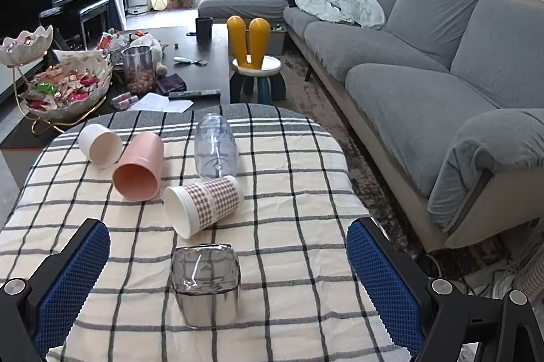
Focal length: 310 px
**To slide the white cup at x=100, y=146 toward the checked paper cup at x=204, y=204, which way do I push it, right or left, from the camera's view?**
right

**Using top-left origin pixel coordinates, which of the checked paper cup at x=204, y=204 or the shiny metal cup at x=207, y=284 has the maximum vertical coordinate?**
the shiny metal cup

**Tap the checked paper cup at x=204, y=204 on its left side, camera view. Does the checked paper cup at x=204, y=204 end up farther or closer, relative to the white cup at x=100, y=146?**
farther

**A card covers exactly one half of the image, right or left. Which half must it be if the pink cup at x=139, y=173 is showing?**
right

**Scanning the photo bottom row first and moving up, which gets encountered earlier, the checked paper cup at x=204, y=204 or the shiny metal cup at x=207, y=284?**
the shiny metal cup

